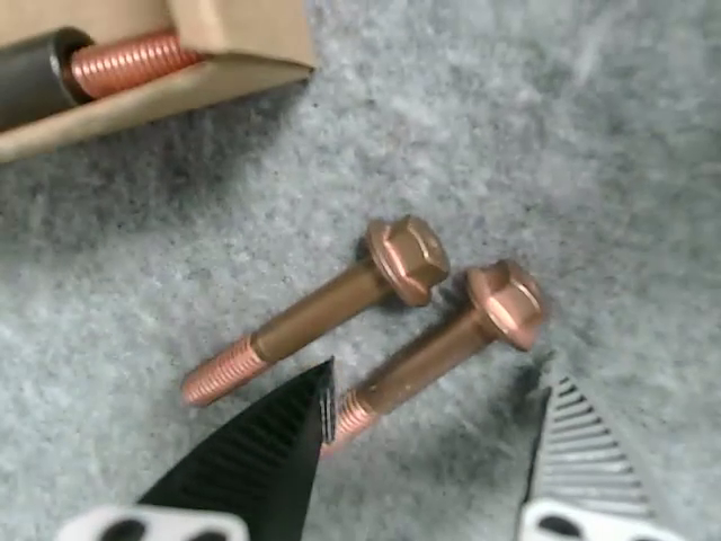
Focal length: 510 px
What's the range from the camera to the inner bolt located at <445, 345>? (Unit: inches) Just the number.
4.7
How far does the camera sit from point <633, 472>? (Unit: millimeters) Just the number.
88
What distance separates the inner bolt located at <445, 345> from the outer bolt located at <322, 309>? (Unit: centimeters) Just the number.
3.1
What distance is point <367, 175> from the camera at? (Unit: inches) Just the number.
4.5
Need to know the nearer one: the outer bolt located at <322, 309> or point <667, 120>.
point <667, 120>
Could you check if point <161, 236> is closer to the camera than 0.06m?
no
